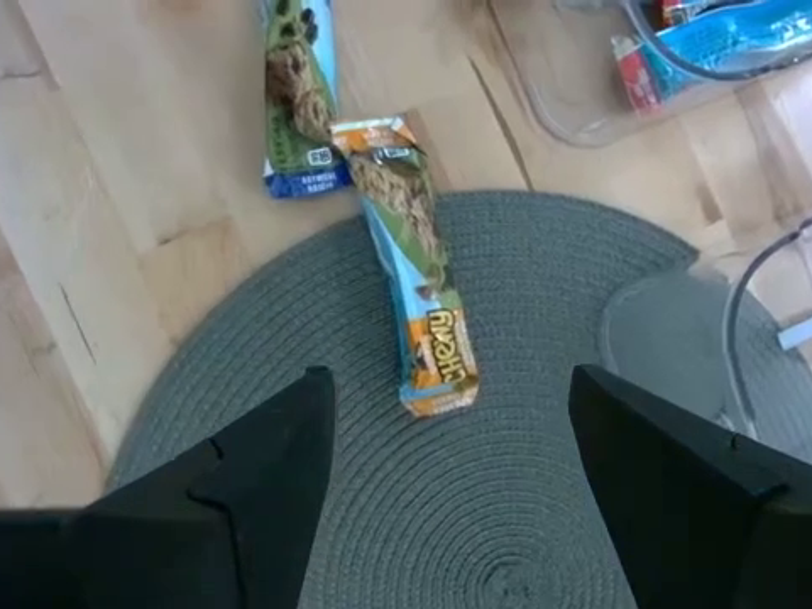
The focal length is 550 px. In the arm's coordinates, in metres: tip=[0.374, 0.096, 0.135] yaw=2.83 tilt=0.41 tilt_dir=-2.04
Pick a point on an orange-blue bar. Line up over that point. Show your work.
Orange-blue bar: at (418, 313)
Where the gripper would land: (420, 359)
Offset right in the image ≈ -0.001 m
Offset up in the image ≈ 0.020 m
Image right, in the arm's axes = (cos(yaw), sin(yaw)) = (cos(2.83), sin(2.83)) = (-0.952, 0.307)
Image up, in the arm's axes = (-sin(yaw), cos(yaw)) = (-0.307, -0.952)
Move = offset right · image right + offset up · image up = -0.001 · (-0.952, 0.307) + 0.020 · (-0.307, -0.952) = (-0.005, -0.019) m
Target = tip + move = (0.374, 0.096) + (-0.005, -0.019) = (0.369, 0.077) m
Distance to move = √((-0.005)² + (-0.019)²) = 0.01965 m
Already lined up (within 0.02 m)? 0.01965 < 0.02, so yes
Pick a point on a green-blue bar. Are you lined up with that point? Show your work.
Green-blue bar: at (301, 85)
Where the gripper would land: (420, 359)
Offset right in the image ≈ -0.051 m
Offset up in the image ≈ 0.117 m
Image right, in the arm's axes = (cos(yaw), sin(yaw)) = (cos(2.83), sin(2.83)) = (-0.952, 0.307)
Image up, in the arm's axes = (-sin(yaw), cos(yaw)) = (-0.307, -0.952)
Move = offset right · image right + offset up · image up = -0.051 · (-0.952, 0.307) + 0.117 · (-0.307, -0.952) = (0.013, -0.127) m
Target = tip + move = (0.374, 0.096) + (0.013, -0.127) = (0.387, -0.031) m
Distance to move = √(0.013² + (-0.127)²) = 0.128 m
Lined up (within 0.02 m)? 0.128 ≥ 0.02, so no
